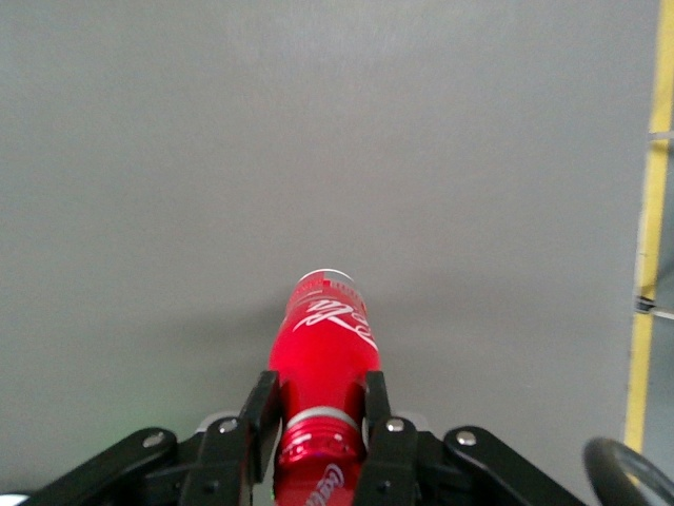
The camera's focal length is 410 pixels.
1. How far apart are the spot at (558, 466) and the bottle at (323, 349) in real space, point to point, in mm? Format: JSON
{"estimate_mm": 448}
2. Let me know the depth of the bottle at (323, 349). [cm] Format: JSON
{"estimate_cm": 15.7}
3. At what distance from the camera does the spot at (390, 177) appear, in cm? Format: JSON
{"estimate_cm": 37.3}
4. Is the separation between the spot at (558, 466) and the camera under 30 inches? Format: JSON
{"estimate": true}
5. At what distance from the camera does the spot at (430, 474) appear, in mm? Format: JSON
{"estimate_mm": 97}
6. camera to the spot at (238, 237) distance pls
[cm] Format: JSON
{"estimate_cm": 37.9}
